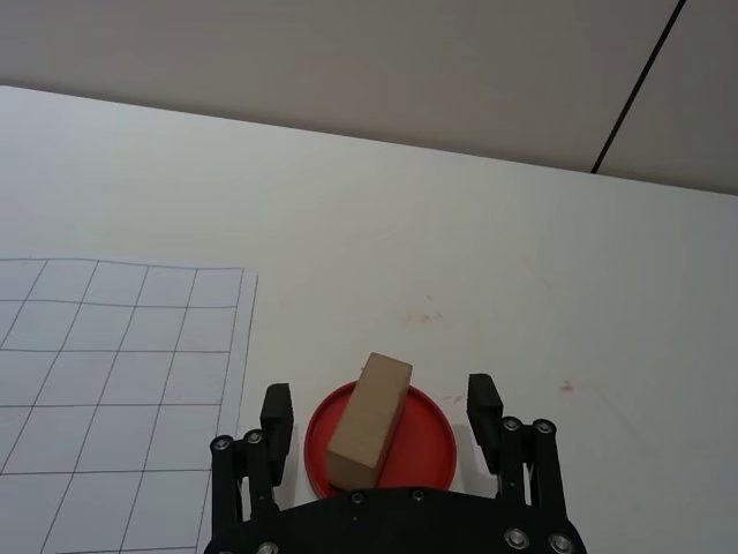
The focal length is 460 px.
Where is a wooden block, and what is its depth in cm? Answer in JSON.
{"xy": [362, 438], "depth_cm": 16.5}
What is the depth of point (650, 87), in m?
0.362
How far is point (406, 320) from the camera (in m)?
0.262
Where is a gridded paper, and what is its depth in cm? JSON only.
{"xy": [123, 354], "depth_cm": 22.4}
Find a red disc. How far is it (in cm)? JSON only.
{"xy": [421, 456], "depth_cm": 19.6}
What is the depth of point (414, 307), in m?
0.269
